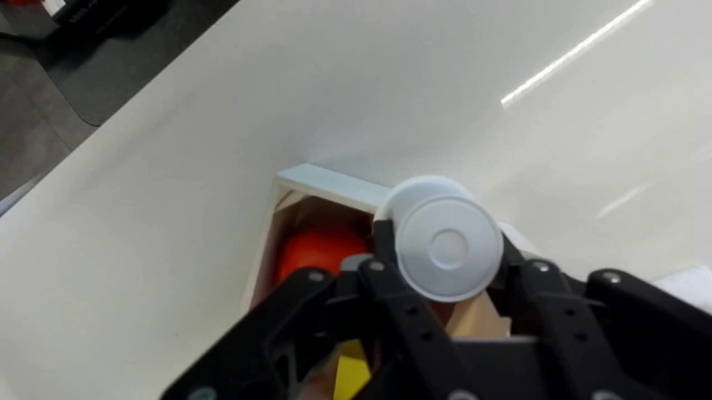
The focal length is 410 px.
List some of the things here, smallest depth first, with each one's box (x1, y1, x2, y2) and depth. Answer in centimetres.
white box: [241, 164, 389, 314]; 19.5 cm
red ball: [275, 227, 368, 283]; 22.0 cm
yellow block: [333, 341, 370, 400]; 24.2 cm

